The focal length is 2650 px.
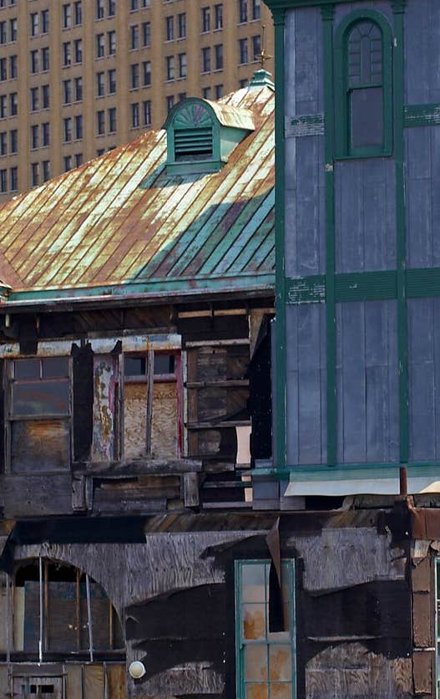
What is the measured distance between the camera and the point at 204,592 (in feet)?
147

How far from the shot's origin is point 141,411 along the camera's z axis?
155 ft

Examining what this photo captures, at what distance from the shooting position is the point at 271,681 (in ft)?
145

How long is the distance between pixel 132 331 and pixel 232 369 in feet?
7.18

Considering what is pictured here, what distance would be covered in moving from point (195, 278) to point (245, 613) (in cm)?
616

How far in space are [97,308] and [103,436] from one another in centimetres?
229

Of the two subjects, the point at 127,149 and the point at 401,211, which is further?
the point at 127,149

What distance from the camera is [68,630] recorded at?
46532 mm

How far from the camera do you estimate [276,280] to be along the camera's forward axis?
45.3 metres

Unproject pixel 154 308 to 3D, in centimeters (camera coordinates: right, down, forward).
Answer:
(-116, -72, 4720)

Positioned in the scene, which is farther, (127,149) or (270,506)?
(127,149)

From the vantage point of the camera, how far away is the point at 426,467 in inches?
1730

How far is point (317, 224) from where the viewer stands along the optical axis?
148ft

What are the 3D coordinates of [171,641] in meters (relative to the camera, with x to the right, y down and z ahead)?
(-0.82, 4.95, 44.92)

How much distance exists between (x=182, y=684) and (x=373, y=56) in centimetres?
1110

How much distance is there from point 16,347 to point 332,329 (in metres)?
6.59

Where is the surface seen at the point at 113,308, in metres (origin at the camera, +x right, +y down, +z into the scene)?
(-1.90, -0.73, 47.48)

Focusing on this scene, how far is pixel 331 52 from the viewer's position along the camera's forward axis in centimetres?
4501

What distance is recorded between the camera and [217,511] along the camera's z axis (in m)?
45.9

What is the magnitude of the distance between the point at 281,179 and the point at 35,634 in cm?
917
